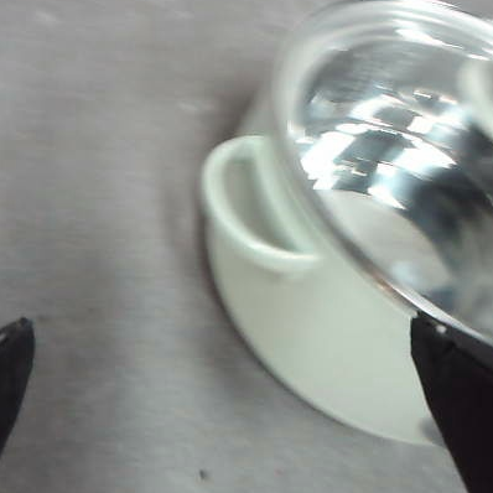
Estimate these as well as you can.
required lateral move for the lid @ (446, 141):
right
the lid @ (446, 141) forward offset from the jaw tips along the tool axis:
26.9 cm
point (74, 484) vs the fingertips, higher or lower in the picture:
lower
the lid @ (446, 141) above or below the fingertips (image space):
above
